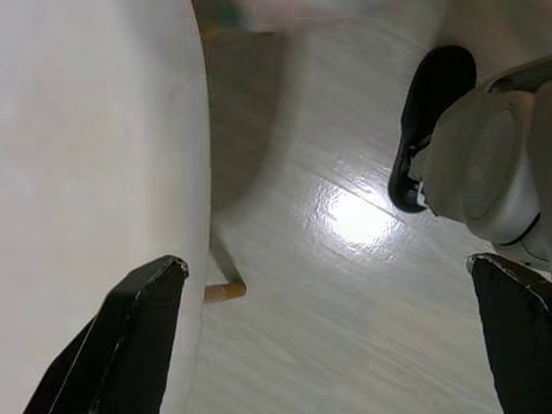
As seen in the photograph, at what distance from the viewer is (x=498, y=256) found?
0.107 metres

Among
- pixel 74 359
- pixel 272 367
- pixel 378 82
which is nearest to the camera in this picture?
pixel 74 359

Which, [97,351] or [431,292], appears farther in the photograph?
[431,292]

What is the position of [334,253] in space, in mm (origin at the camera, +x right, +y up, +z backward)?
(84, -66, -676)

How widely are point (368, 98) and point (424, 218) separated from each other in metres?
0.175

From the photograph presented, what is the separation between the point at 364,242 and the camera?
0.664 m

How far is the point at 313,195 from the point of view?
26.27 inches

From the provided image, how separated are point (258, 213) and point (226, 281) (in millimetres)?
121

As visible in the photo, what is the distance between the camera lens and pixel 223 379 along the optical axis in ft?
2.489

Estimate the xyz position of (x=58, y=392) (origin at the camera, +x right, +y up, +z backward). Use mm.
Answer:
(-32, -27, -71)

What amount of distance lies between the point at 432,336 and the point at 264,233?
0.280 m

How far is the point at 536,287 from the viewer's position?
0.085m

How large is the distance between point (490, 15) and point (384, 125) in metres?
0.176

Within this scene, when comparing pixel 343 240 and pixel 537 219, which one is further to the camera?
pixel 343 240

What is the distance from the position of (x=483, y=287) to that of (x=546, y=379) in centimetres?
3.2

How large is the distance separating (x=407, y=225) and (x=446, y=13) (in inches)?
10.57

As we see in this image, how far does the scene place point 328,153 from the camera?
64.9 centimetres

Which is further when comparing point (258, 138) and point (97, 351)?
point (258, 138)

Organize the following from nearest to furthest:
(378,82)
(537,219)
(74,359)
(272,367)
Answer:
(74,359)
(537,219)
(378,82)
(272,367)

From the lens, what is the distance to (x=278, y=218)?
68.6cm

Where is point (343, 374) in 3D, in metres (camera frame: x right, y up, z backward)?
(0.102, -0.254, -0.713)

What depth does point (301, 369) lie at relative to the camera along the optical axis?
0.728 metres

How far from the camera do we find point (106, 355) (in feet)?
0.250
